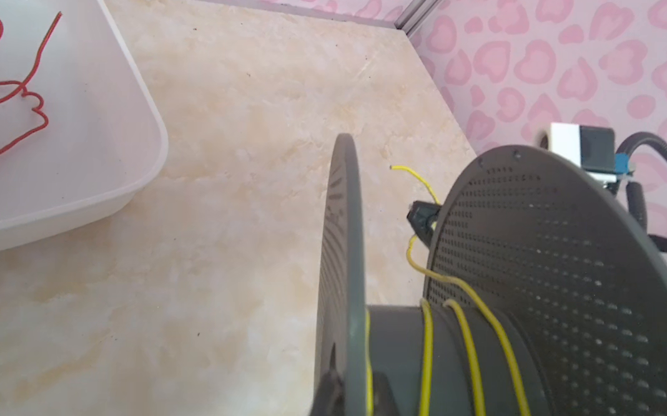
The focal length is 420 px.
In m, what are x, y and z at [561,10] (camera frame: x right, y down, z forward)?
(0.379, -0.308, 0.650)

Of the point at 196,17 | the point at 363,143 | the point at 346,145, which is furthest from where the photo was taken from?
the point at 363,143

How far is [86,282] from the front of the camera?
12.94 inches

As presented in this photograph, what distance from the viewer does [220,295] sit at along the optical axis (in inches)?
15.01

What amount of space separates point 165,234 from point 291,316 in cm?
13.4

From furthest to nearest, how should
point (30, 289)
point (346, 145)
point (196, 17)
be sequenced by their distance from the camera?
point (196, 17), point (30, 289), point (346, 145)

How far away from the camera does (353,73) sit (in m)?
0.639

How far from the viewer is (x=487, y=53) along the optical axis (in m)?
0.754

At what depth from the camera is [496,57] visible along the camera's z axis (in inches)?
29.29

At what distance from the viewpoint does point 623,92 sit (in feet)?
2.036

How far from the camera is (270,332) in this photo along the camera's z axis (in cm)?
39.2

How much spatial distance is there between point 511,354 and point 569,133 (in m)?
0.202

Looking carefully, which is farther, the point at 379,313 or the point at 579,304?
the point at 379,313

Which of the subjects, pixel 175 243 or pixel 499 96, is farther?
pixel 499 96

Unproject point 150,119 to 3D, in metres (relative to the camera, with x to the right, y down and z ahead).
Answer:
(-0.147, -0.069, 0.341)

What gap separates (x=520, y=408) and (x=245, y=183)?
1.184 feet

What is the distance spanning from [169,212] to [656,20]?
697 mm

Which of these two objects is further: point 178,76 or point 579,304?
point 178,76

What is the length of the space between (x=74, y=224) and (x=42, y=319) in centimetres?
6.2

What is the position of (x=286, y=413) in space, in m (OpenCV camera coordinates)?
(-0.038, 0.157, 0.372)

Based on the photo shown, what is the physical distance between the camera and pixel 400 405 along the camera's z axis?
0.403 feet

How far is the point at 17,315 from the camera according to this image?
299mm

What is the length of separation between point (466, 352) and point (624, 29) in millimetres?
682
